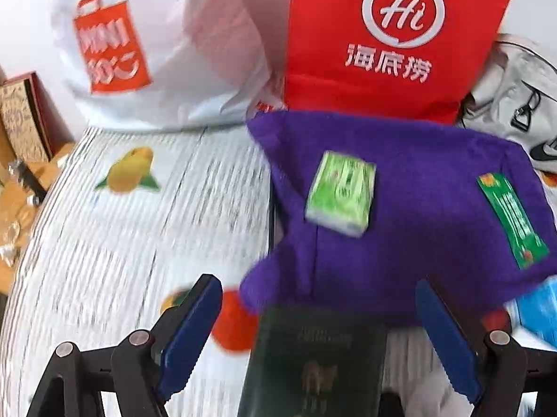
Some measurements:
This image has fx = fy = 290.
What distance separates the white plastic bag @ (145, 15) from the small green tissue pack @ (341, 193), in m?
Roughly 0.22 metres in a straight line.
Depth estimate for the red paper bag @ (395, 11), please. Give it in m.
Looks like 0.24 metres.
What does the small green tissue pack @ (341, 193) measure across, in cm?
About 5 centimetres across.
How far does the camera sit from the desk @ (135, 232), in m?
The depth is 0.23 metres.
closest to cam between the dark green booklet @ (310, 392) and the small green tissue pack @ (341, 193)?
The closer one is the dark green booklet.
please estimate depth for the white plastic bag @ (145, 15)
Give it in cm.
Looks like 16 centimetres.
